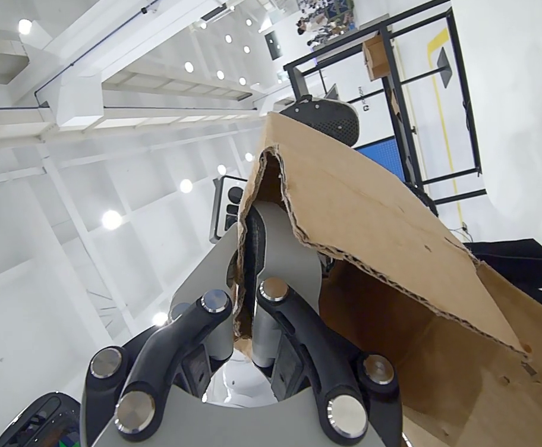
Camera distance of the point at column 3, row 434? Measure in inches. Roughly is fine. 15 in.
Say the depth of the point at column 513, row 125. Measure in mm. 372 mm.
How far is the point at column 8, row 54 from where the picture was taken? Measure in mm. 2345 mm.
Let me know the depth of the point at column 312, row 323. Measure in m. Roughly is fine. 0.08 m.
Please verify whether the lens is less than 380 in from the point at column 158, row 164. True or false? True.
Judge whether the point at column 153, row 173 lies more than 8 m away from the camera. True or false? False.
